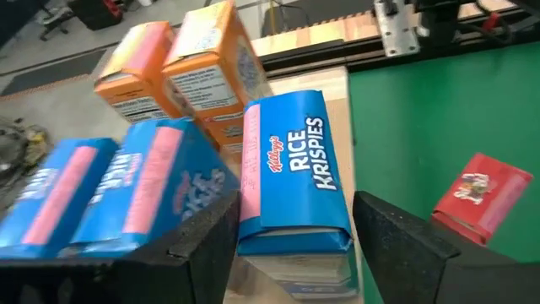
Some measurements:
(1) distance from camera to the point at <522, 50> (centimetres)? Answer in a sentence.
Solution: The point at <522, 50> is at a depth of 41.9 centimeters.
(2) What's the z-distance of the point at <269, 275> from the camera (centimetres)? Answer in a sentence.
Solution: The image puts the point at <269, 275> at a depth of 12.0 centimeters.
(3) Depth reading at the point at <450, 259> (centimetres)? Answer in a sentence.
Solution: The point at <450, 259> has a depth from the camera of 5.7 centimeters.
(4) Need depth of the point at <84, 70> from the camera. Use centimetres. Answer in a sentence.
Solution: The distance between the lens and the point at <84, 70> is 286.0 centimeters.
